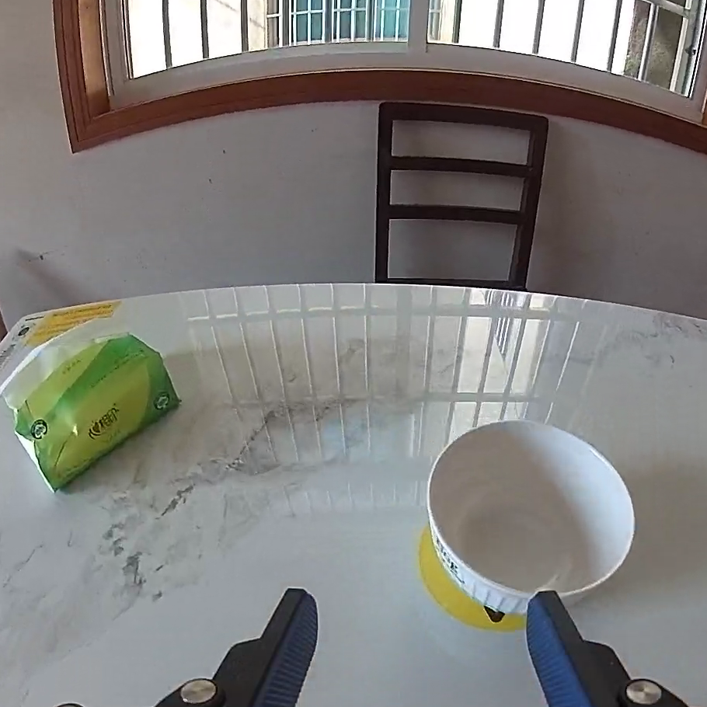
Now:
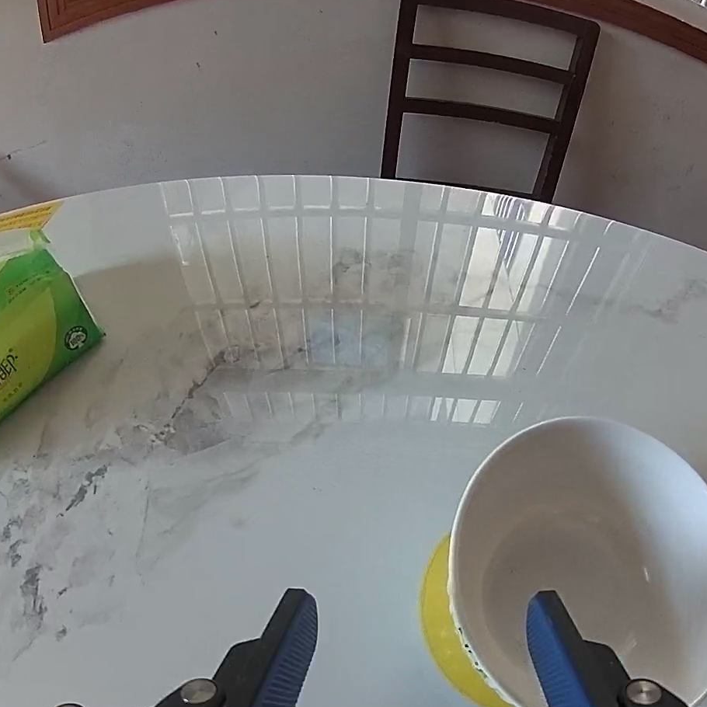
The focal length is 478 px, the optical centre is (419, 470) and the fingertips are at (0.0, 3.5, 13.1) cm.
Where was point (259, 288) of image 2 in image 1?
[292, 368]
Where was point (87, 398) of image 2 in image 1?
[172, 442]
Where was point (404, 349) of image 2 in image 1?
[402, 402]
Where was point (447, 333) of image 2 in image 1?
[442, 389]
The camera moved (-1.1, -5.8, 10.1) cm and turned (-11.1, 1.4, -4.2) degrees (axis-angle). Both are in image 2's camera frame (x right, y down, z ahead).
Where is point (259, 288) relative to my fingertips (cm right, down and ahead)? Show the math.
In image 1: (292, 368)
Lens distortion: too large to triangulate
Depth ≈ 26.3 cm
Right of the camera ≈ -9.7 cm
Down from the camera ≈ -11.0 cm
Offset = (right, down, depth) − fingertips = (-9.7, -11.0, 26.3) − (0.0, 3.5, 13.1) = (-9.7, -14.5, 13.2) cm
Would closing now pinch that exact spot? no
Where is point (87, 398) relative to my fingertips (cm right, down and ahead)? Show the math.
In image 1: (172, 442)
Lens distortion: too large to triangulate
Depth ≈ 21.6 cm
Right of the camera ≈ -18.4 cm
Down from the camera ≈ -3.9 cm
Offset = (right, down, depth) − fingertips = (-18.4, -3.9, 21.6) − (0.0, 3.5, 13.1) = (-18.4, -7.4, 8.5) cm
Would closing now pinch that exact spot? no
